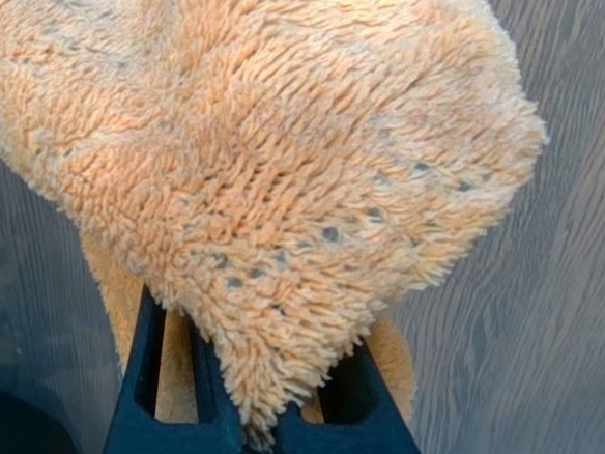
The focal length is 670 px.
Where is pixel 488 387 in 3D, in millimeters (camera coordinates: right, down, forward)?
(107, 95, 419)

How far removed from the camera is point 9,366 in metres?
0.45

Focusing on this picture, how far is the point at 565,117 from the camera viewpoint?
0.34m

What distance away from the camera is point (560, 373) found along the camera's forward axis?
0.41 m

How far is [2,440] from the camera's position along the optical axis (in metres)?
0.42

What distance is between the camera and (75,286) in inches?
16.38

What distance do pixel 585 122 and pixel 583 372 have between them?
0.15 m

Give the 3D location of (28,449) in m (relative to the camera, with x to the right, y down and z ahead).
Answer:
(-0.188, 0.154, 0.431)

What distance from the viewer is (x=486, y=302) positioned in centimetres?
39.1

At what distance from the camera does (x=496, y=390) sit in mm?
420

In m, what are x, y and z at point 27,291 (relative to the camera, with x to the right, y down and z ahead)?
(-0.182, 0.043, 0.417)

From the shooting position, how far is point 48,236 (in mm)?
397

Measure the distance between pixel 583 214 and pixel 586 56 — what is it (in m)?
0.08

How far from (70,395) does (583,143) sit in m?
0.36

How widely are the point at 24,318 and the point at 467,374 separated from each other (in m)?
0.28

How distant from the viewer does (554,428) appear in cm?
43.5
